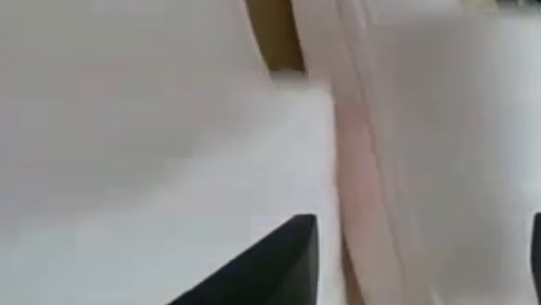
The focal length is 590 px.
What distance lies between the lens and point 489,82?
144mm

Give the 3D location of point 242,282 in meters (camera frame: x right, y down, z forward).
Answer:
(-0.003, 0.017, 0.079)

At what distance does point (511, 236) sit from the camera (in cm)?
14.2

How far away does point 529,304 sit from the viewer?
14.1 cm

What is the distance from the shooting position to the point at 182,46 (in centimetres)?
20.4

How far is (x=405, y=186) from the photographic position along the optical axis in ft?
0.489

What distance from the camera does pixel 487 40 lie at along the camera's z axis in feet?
0.478

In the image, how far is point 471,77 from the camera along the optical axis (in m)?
0.146

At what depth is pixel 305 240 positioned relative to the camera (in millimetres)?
94

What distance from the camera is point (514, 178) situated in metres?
0.142
